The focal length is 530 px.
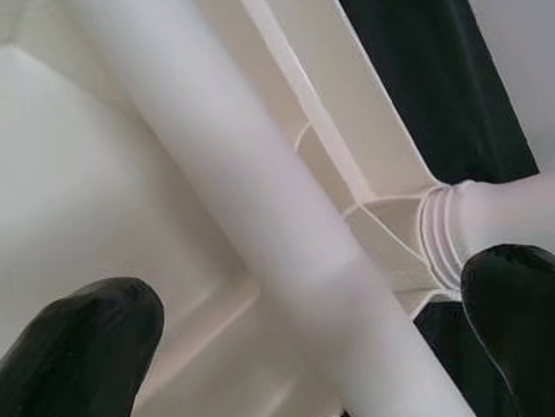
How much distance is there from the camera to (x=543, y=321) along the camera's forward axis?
0.077 metres

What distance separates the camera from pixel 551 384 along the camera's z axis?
0.249 ft

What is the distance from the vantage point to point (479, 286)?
0.323ft

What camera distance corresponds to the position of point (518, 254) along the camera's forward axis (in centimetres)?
9.5

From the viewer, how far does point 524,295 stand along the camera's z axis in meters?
0.083

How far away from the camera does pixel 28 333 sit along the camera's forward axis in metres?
0.072

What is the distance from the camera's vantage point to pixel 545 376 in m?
0.077
